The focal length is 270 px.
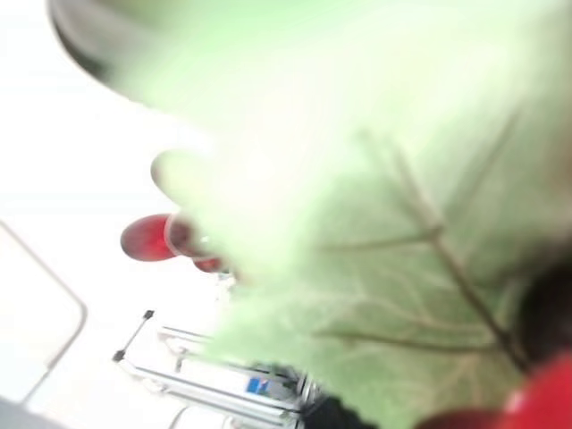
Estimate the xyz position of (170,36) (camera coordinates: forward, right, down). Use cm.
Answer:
(12.1, -5.8, -8.4)

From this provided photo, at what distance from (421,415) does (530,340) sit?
0.057 metres

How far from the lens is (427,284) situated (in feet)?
0.445

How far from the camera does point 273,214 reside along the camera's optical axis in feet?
0.471

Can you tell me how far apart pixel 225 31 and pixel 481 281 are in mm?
162

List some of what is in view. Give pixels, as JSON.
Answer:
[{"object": "leaf", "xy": [375, 223]}]

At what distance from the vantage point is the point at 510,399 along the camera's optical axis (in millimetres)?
106

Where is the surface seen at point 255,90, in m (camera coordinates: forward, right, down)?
(0.133, -0.022, -0.066)

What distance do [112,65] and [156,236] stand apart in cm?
7.9

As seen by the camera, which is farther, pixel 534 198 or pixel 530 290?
pixel 534 198

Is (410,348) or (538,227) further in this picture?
(410,348)

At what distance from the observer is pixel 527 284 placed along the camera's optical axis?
0.105 metres

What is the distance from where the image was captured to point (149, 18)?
0.115 meters

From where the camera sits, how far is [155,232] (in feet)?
0.430

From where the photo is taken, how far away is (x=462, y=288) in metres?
0.125

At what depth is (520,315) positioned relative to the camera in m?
0.102

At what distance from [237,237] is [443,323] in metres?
0.110

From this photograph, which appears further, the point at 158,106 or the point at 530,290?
the point at 158,106
